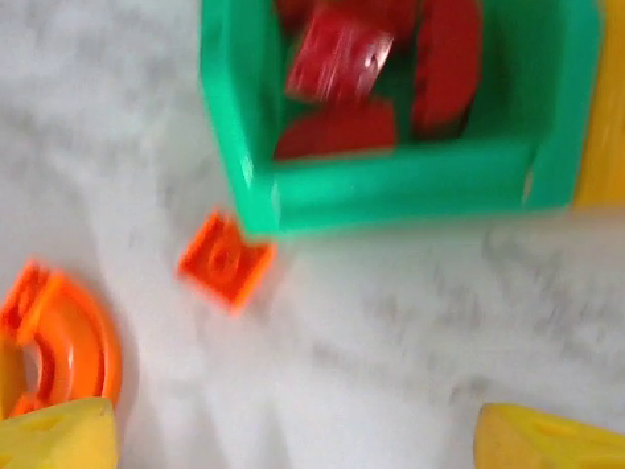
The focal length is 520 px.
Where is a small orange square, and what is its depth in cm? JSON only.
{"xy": [227, 258], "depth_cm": 21.8}
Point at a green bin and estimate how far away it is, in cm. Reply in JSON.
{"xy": [386, 52], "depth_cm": 19.2}
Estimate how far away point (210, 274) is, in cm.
21.8
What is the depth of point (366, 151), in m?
0.196
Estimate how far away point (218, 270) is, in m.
0.218
